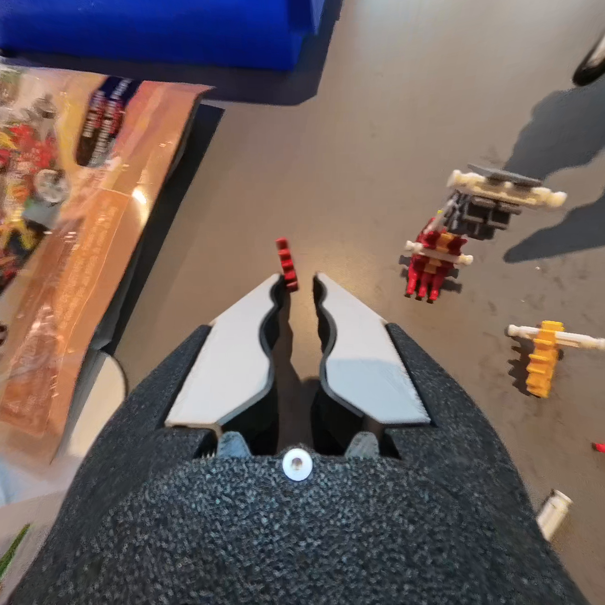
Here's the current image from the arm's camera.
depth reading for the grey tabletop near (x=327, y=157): 0.168 m
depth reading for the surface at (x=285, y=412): 0.143 m
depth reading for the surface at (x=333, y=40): 0.183 m
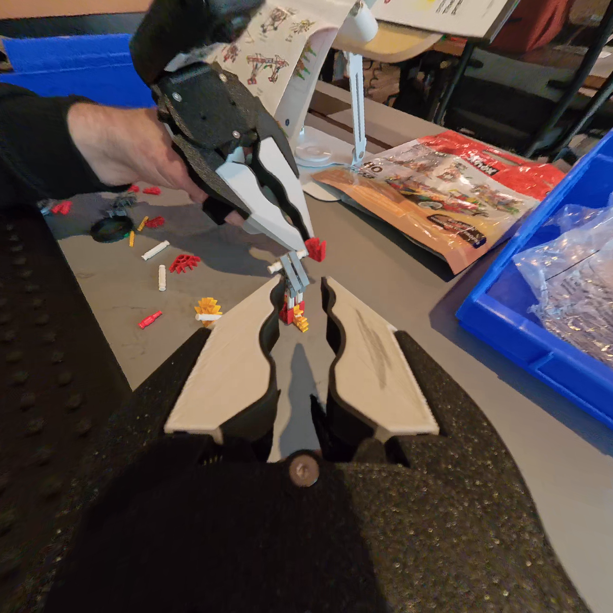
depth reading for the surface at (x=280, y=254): 0.298 m
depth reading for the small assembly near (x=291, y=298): 0.213 m
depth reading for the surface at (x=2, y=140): 0.218 m
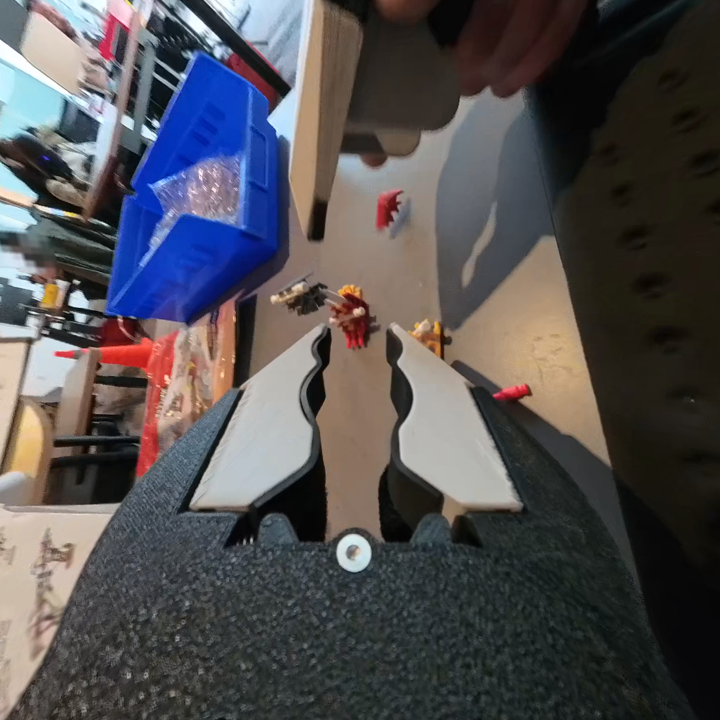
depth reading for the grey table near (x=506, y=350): 0.168 m
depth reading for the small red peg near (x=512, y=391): 0.158 m
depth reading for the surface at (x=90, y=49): 1.847 m
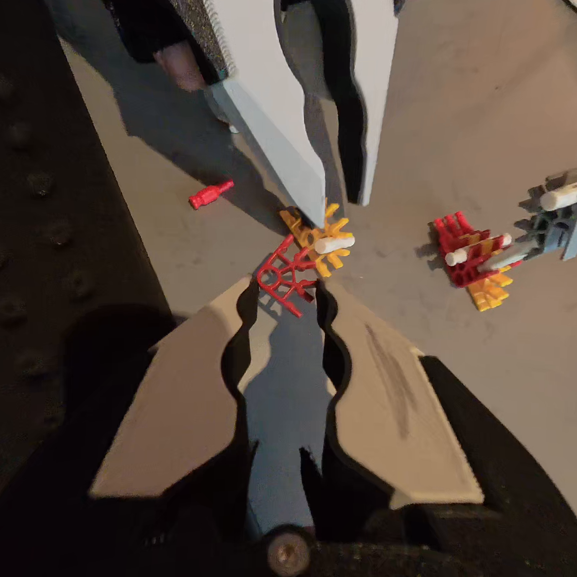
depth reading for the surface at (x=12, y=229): 0.139 m
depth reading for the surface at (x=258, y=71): 0.115 m
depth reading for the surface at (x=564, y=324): 0.186 m
